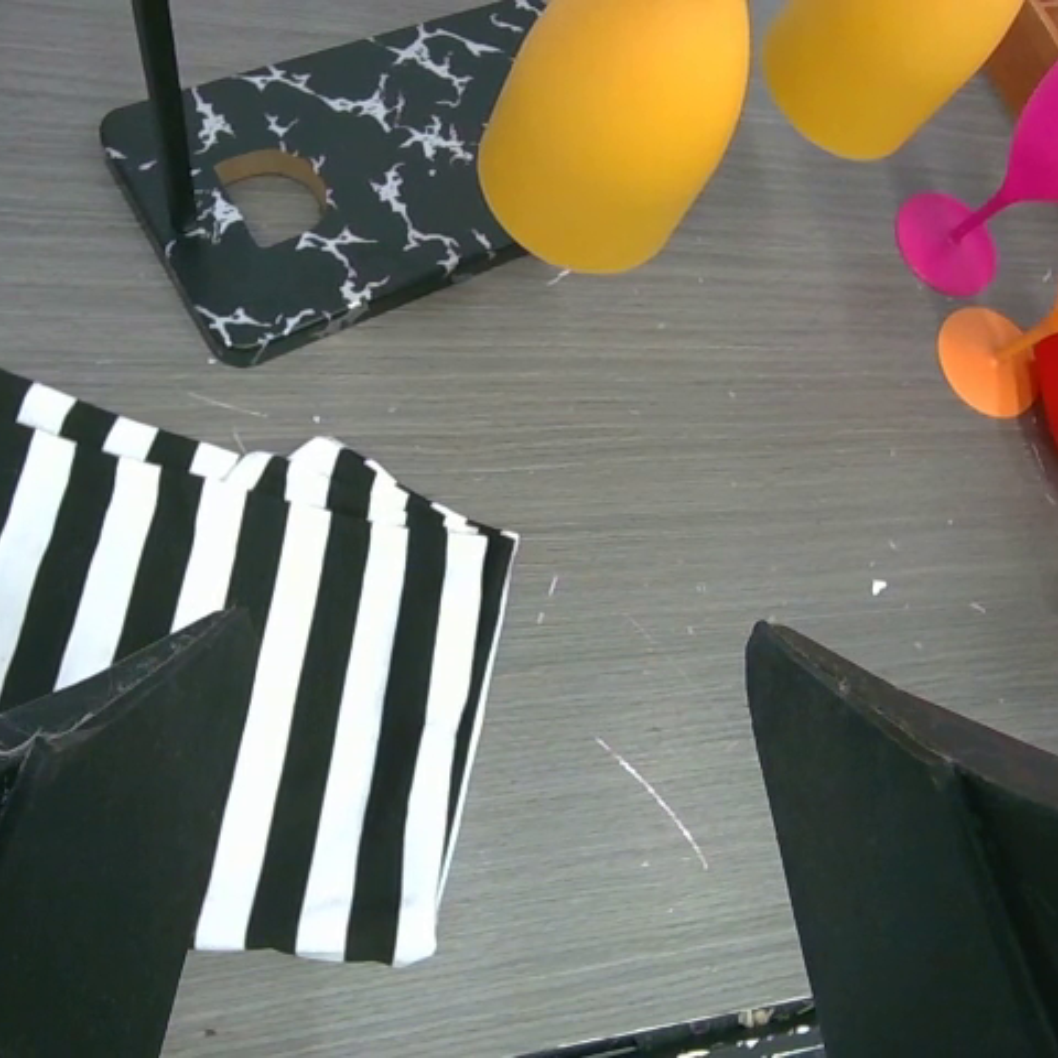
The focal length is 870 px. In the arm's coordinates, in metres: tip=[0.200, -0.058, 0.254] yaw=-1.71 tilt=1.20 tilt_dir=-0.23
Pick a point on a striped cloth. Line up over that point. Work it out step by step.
Striped cloth: at (9, 534)
Going straight down, the gripper lands at: (372, 733)
Gap right in the picture ≈ -0.154 m
Gap up in the picture ≈ 0.074 m
Picture right, in the arm's axes = (cos(yaw), sin(yaw)) = (cos(-1.71), sin(-1.71)) = (-0.139, -0.990)
Picture up, in the arm's axes = (-sin(yaw), cos(yaw)) = (0.990, -0.139)
Move = gap right × picture right + gap up × picture up = -0.154 × (-0.139, -0.990) + 0.074 × (0.990, -0.139) = (0.095, 0.142) m
Target = tip + move = (0.200, -0.058) + (0.095, 0.142) = (0.295, 0.084) m
Length of the move = √(0.095² + 0.142²) = 0.171 m
Lined up before moving (within 0.02 m)? 0.171 ≥ 0.02, so no
